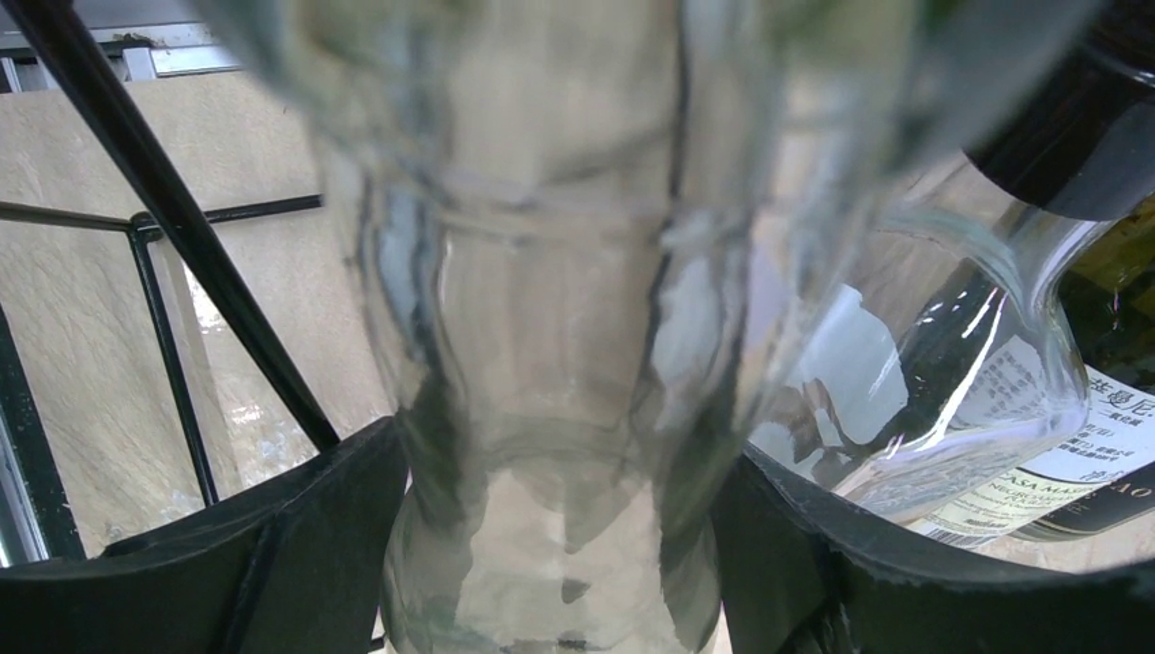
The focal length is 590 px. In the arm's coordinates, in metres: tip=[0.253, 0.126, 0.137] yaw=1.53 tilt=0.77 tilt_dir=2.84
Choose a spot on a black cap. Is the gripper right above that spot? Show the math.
Black cap: pixel (1068, 156)
Spot straight below the gripper: (498, 354)
Gap right in the picture: about 0.061 m
Gap up in the picture: about 0.057 m
Picture right, in the arm's axes = (cos(yaw), sin(yaw)) = (cos(1.53), sin(1.53)) = (0.041, 0.999)
Picture up, in the arm's axes = (-sin(yaw), cos(yaw)) = (-0.999, 0.041)
Move = gap right * picture right + gap up * picture up = 0.061 * (0.041, 0.999) + 0.057 * (-0.999, 0.041) = (-0.054, 0.063) m
New position = tip + move = (0.253, 0.126) + (-0.054, 0.063) = (0.199, 0.189) m
Distance to move = sqrt((-0.054)^2 + 0.063^2) = 0.083 m
Lined up (within 0.02 m)? 0.083 >= 0.02, so no
